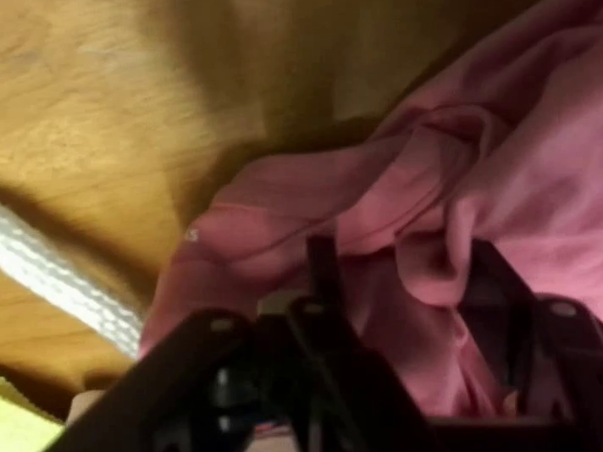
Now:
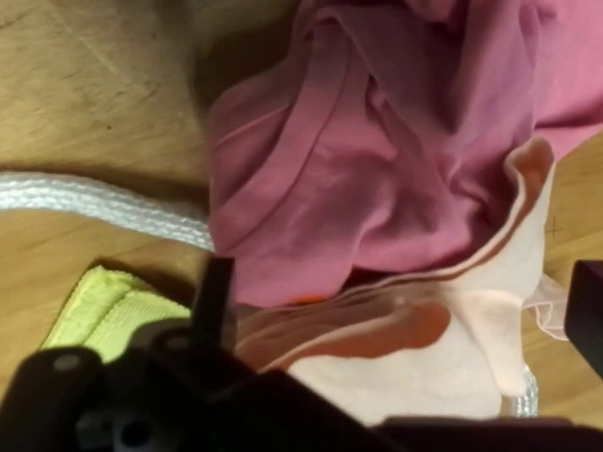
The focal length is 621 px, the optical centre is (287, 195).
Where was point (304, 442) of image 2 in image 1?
on the gripper
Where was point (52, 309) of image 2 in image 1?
out of view
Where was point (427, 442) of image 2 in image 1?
on the gripper
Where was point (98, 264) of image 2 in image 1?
out of view
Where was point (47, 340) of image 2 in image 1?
out of view
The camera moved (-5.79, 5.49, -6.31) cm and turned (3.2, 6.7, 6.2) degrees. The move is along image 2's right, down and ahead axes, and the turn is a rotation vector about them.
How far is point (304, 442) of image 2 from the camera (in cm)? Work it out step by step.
In image 1: it moves with the camera, so can't triangulate
Depth by eye ≈ 8.3 cm
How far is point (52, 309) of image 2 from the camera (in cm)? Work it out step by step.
In image 1: out of view, so can't triangulate
Depth by eye ≈ 27.7 cm
